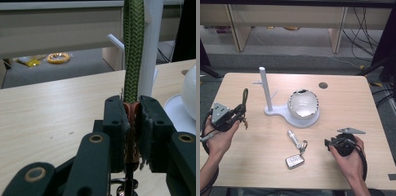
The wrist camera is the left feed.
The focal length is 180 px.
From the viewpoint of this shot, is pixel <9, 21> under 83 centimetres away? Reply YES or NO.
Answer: NO
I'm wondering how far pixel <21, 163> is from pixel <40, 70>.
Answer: 1895 millimetres
